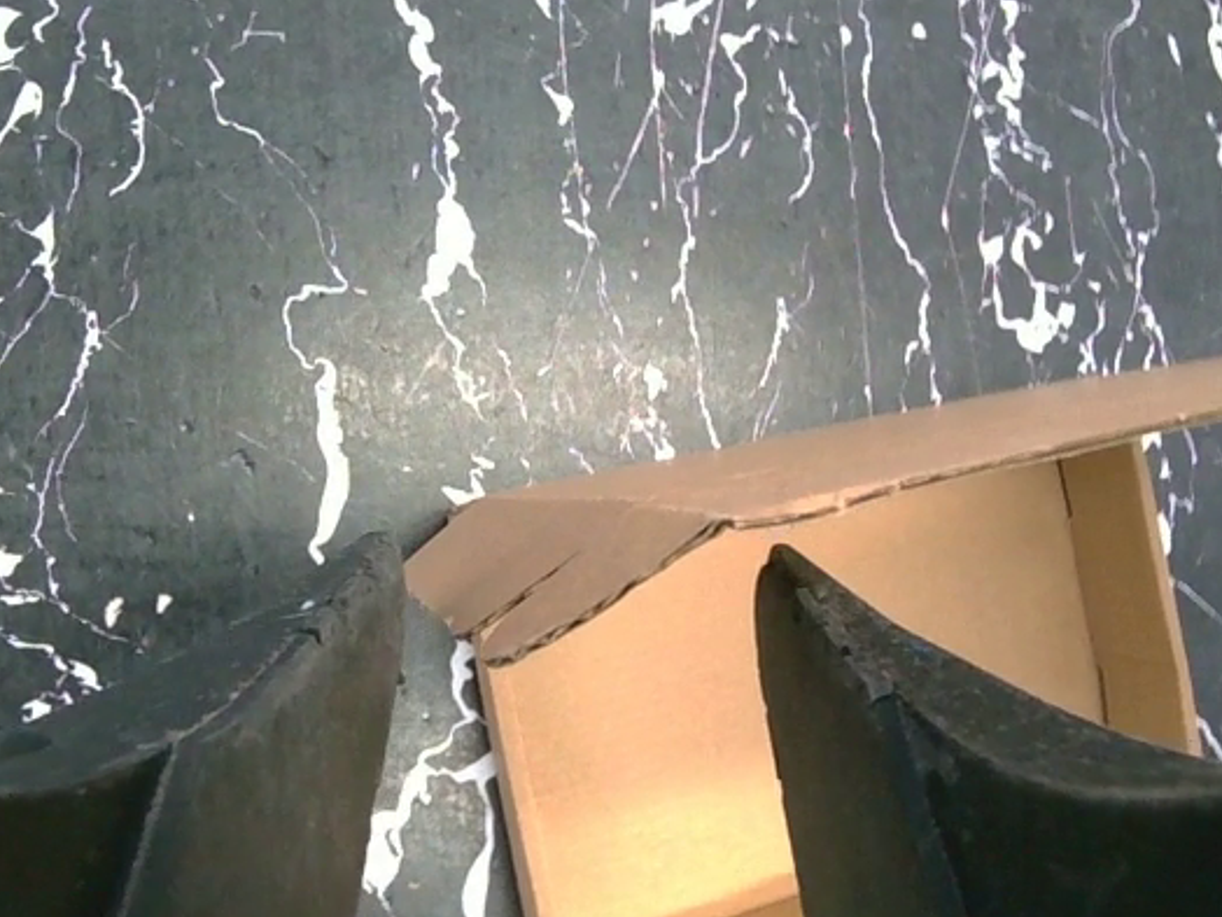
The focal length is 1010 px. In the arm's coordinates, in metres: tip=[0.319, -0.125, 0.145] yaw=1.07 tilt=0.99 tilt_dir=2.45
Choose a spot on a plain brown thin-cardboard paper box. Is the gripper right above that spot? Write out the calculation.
Plain brown thin-cardboard paper box: pixel (649, 775)
Where the gripper would land: (461, 539)
Offset right in the image ≈ 0.057 m
Offset up in the image ≈ -0.067 m
Image right, in the arm's axes = (cos(yaw), sin(yaw)) = (cos(1.07), sin(1.07)) = (0.480, 0.877)
Image up, in the arm's axes = (-sin(yaw), cos(yaw)) = (-0.877, 0.480)
Move = offset right × image right + offset up × image up = 0.057 × (0.480, 0.877) + (-0.067) × (-0.877, 0.480) = (0.086, 0.018) m
Goal = tip + move = (0.319, -0.125) + (0.086, 0.018) = (0.405, -0.107) m
Length of the move = √(0.086² + 0.018²) = 0.088 m
Lined up (within 0.02 m)? 0.088 ≥ 0.02, so no
